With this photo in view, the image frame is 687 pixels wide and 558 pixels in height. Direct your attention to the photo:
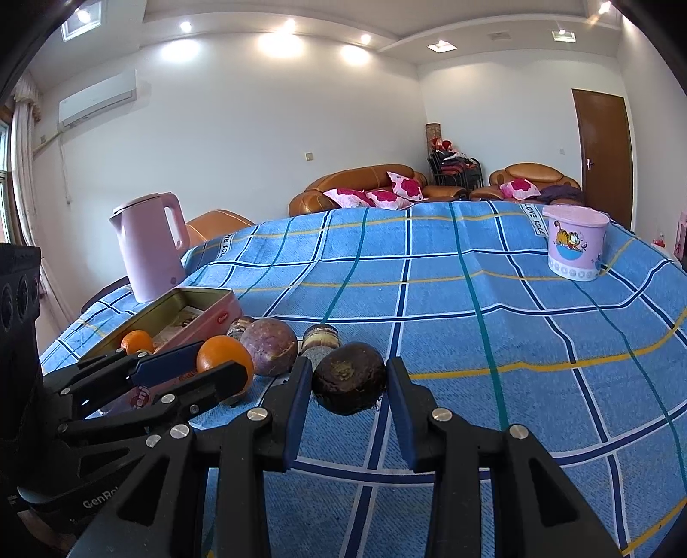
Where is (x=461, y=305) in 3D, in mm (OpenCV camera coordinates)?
(115, 10, 248)

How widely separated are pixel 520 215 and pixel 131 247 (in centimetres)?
73.2

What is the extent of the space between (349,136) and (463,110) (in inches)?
82.45

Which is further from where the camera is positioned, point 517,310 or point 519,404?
point 517,310

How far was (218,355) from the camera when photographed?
13.7 centimetres

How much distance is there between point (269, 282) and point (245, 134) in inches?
96.60

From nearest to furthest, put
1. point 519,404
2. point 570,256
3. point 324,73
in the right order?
1. point 519,404
2. point 570,256
3. point 324,73

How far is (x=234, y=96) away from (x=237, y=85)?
142 millimetres

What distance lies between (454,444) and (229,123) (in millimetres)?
2779

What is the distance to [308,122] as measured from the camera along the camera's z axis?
246.5 cm

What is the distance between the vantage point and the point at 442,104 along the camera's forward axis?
332.4 cm

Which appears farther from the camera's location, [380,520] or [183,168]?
[183,168]

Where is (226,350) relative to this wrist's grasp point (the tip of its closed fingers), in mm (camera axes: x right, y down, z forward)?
(-71, -5, 11)

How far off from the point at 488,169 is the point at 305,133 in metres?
2.81

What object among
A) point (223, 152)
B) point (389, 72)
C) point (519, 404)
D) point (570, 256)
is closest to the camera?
point (519, 404)

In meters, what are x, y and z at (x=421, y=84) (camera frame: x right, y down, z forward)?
(1.291, -3.682, 3.360)

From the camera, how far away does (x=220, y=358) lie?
0.14 metres

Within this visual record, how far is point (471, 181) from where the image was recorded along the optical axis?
10.929 feet

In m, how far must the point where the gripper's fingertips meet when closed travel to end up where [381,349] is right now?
0.10

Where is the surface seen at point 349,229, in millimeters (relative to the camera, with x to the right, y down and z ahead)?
(4, -114, 447)

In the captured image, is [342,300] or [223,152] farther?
[223,152]

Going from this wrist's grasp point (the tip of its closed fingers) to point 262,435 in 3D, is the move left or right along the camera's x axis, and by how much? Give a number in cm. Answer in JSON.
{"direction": "left", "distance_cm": 2.7}

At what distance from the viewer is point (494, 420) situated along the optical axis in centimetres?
13.1

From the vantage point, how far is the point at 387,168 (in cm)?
306.4

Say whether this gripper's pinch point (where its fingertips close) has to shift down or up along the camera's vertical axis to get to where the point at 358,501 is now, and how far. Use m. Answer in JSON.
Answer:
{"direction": "down", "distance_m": 0.073}

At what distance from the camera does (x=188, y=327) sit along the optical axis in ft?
0.71

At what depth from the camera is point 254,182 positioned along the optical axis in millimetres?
2315
